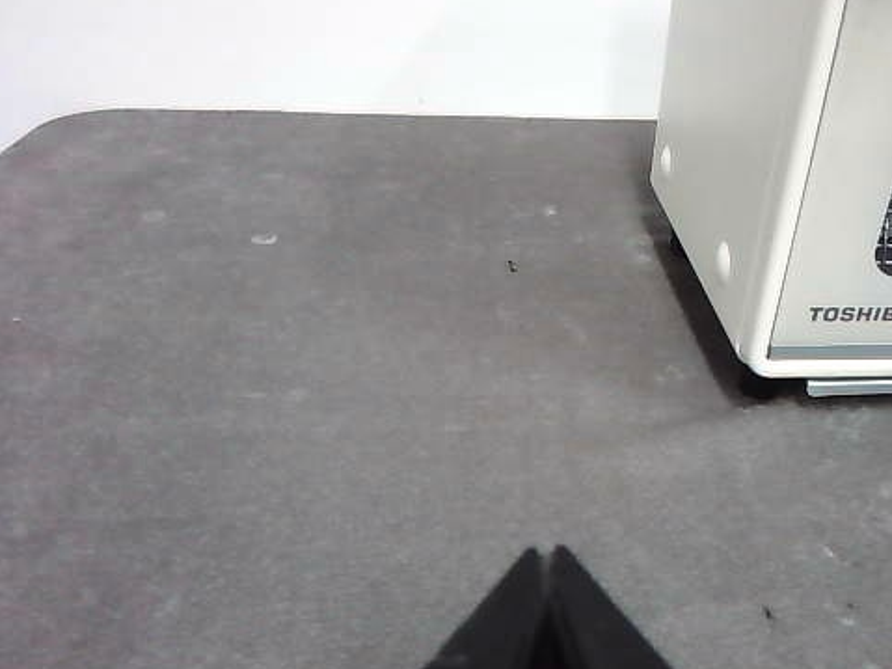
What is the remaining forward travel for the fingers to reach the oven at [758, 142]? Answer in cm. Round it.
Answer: Estimated 23 cm.
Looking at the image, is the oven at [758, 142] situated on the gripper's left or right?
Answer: Confirmed: right.
